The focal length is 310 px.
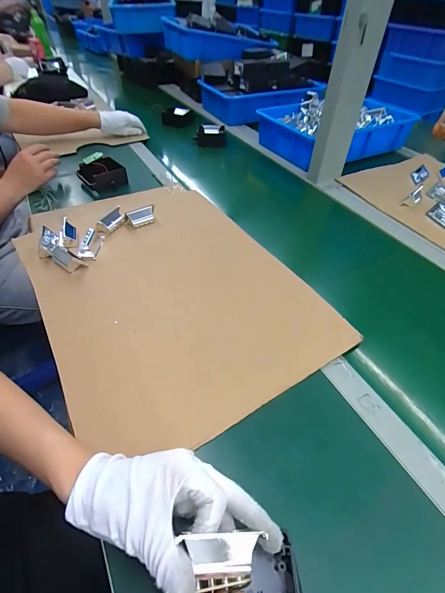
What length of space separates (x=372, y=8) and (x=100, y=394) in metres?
0.835

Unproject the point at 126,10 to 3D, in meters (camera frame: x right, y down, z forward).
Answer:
(-0.434, -1.292, 1.381)

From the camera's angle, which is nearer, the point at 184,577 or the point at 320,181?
the point at 184,577

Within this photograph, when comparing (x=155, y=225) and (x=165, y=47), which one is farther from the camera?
(x=165, y=47)

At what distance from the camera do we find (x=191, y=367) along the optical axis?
606mm

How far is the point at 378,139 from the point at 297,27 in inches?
36.50

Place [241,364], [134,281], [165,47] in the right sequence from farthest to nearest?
[165,47], [241,364], [134,281]

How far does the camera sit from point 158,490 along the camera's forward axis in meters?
0.238

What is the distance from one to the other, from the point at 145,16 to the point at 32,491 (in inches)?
68.30

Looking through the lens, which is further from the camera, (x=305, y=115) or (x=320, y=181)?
(x=305, y=115)

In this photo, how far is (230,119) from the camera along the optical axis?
1088mm

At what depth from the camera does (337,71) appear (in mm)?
605

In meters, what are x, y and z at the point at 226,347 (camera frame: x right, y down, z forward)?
(0.008, 0.099, 0.600)

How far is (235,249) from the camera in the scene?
1.876 ft

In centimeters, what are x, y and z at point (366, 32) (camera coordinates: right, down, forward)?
(26.1, -47.8, 55.5)

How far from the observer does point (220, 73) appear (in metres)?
1.146

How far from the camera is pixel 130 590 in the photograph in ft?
0.856

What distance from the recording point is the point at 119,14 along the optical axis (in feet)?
4.784

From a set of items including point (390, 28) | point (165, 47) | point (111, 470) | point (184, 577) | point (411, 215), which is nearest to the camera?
point (184, 577)

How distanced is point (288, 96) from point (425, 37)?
50.1 cm

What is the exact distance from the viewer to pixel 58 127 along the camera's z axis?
0.916 m

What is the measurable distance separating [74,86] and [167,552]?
65.77 inches
